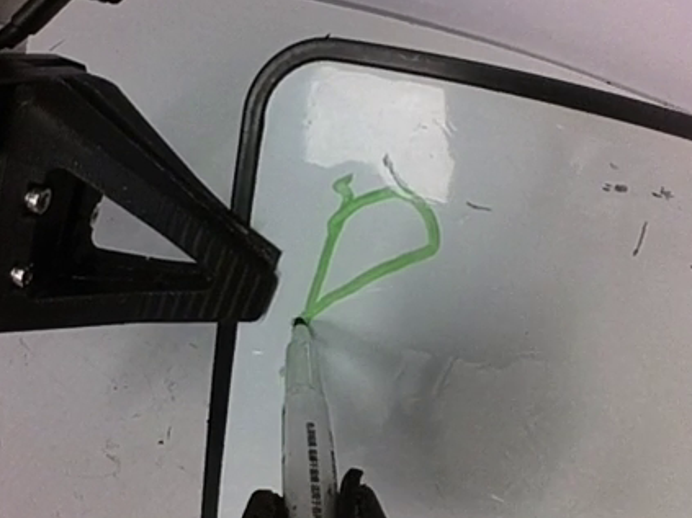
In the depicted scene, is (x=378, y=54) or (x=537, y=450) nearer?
(x=378, y=54)

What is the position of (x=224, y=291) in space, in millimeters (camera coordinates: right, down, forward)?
(-31, 9, 142)

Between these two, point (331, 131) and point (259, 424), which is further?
point (259, 424)

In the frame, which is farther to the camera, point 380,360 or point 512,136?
point 380,360

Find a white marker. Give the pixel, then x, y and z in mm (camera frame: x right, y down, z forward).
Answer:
(308,415), at (-7, 32, 112)

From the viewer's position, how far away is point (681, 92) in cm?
47.6

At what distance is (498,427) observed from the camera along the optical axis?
0.502 feet

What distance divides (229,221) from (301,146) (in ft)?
0.087

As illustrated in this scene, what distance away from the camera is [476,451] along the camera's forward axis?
0.155 m

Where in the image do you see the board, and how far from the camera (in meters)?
(583,329), 0.143 meters

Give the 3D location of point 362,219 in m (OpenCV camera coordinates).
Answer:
(0.004, -0.010, 0.143)

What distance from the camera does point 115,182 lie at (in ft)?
0.403

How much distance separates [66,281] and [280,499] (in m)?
0.089

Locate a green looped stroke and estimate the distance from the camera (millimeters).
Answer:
[373, 247], 146 millimeters

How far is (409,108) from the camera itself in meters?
0.132

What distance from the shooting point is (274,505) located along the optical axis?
0.281ft

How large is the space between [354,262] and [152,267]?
5.6 centimetres

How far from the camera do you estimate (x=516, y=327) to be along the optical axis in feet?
0.482

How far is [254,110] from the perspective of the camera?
13.2 cm
